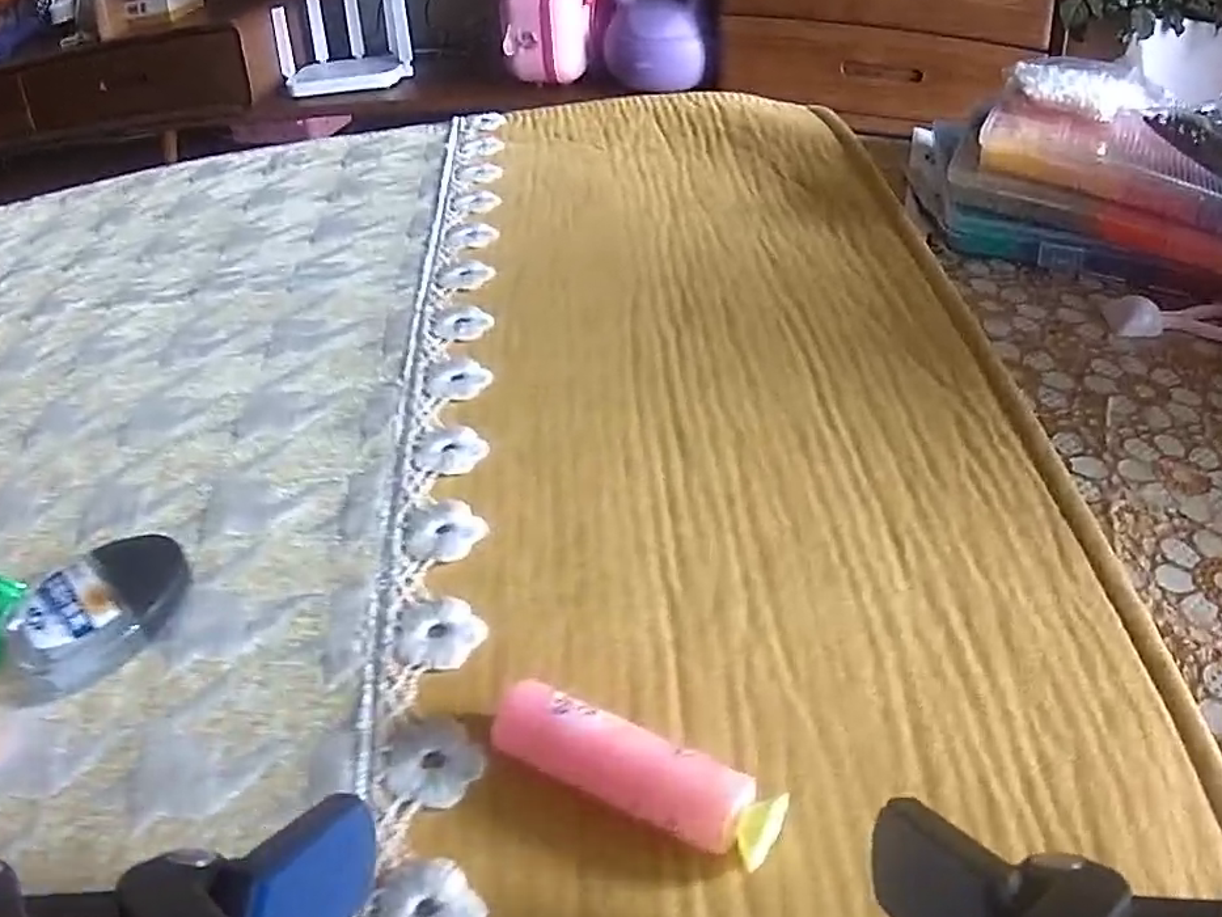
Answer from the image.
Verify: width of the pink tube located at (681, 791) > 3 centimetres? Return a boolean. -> false
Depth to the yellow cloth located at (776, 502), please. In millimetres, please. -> roughly 254 millimetres
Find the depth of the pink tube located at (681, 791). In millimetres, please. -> roughly 179 millimetres
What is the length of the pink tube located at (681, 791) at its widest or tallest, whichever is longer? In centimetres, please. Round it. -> roughly 6 centimetres
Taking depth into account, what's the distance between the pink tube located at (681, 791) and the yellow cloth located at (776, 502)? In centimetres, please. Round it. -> roughly 10 centimetres
